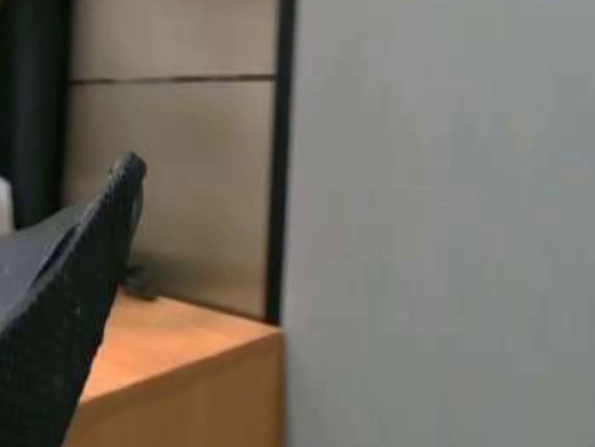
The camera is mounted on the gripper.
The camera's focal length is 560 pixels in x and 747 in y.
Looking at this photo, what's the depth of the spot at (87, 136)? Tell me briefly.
72.6 cm, roughly.
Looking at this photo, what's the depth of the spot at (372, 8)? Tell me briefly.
46.9 cm, roughly.
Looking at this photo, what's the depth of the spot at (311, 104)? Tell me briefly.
51.1 cm, roughly.
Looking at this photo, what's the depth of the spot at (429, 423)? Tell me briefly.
44.8 cm, roughly.
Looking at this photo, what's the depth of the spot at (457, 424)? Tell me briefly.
43.4 cm, roughly.
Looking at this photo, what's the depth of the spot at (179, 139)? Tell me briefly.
62.1 cm, roughly.
